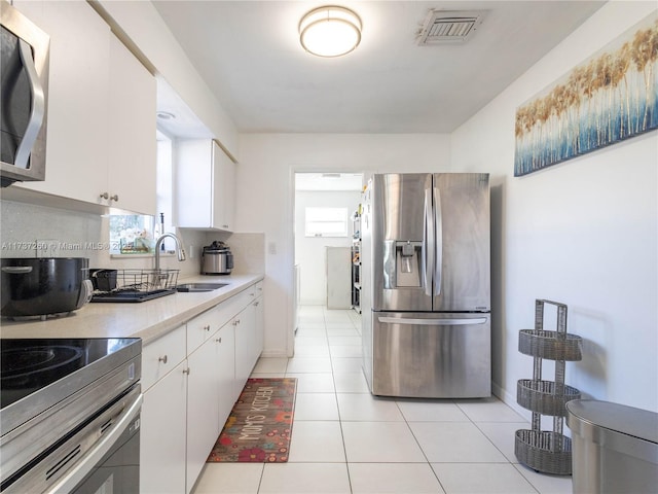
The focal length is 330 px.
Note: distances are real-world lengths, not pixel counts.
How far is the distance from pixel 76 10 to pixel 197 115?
1205mm

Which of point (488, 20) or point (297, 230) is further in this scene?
point (297, 230)

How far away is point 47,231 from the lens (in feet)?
4.51

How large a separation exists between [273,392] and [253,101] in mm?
2459

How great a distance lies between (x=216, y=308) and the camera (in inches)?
69.9

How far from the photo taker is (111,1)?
52.3 inches

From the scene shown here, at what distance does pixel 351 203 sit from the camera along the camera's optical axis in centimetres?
721

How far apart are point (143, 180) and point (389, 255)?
1737 mm

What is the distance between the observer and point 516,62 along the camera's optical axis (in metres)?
2.24

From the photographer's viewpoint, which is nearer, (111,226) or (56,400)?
(56,400)

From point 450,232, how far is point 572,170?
33.6 inches

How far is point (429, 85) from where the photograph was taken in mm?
2566

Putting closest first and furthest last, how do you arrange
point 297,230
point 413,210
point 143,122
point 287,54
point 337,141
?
point 143,122, point 287,54, point 413,210, point 337,141, point 297,230

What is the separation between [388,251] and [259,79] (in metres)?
1.64

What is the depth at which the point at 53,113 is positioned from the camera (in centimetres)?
106

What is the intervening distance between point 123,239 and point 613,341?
110 inches

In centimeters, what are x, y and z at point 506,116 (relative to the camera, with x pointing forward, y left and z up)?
(260, -141, 103)

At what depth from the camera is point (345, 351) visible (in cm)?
378

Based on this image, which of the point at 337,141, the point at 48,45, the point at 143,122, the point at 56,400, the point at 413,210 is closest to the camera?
the point at 56,400

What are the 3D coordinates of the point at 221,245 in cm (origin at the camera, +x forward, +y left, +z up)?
(328, 108, 2)

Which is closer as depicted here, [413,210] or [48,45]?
[48,45]

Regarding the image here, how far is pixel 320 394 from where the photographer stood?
8.70ft

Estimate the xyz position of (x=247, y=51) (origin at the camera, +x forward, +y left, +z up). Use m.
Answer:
(2.11, 0.53, 1.26)
